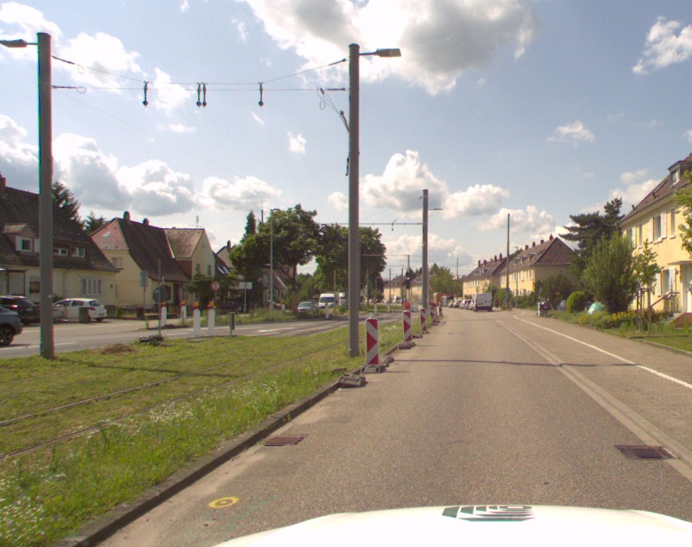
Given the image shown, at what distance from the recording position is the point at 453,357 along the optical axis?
45.5 feet

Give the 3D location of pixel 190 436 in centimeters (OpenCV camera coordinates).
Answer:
(-159, 176, 651)

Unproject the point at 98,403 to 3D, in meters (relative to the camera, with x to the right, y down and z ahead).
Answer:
(-3.84, 2.12, 10.15)

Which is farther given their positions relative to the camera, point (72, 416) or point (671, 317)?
point (671, 317)

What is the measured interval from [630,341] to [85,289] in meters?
43.0

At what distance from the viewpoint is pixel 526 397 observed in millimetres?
7905

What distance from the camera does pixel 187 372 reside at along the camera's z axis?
46.2 ft

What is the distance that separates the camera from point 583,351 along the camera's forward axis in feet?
46.1

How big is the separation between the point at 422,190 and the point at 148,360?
95.9 feet

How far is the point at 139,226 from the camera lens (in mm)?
64257

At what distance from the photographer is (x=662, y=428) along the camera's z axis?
5.47 meters

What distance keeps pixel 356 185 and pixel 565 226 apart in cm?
6357

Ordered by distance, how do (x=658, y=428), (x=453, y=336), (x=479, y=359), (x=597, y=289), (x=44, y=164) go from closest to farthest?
(x=658, y=428), (x=479, y=359), (x=44, y=164), (x=453, y=336), (x=597, y=289)

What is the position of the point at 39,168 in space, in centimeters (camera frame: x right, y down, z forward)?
(-776, -270, 1723)

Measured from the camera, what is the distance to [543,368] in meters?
11.1

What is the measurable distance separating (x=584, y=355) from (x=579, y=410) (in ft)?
23.3

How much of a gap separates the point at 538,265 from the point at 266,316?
43.7 meters

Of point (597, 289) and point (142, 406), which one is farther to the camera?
point (597, 289)

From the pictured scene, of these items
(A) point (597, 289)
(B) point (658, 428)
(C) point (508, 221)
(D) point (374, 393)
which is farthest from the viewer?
(C) point (508, 221)

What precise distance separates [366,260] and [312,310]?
82.7 feet

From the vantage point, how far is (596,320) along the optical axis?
24.0 m

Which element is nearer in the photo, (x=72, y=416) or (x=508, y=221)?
(x=72, y=416)

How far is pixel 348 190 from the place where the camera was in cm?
1545
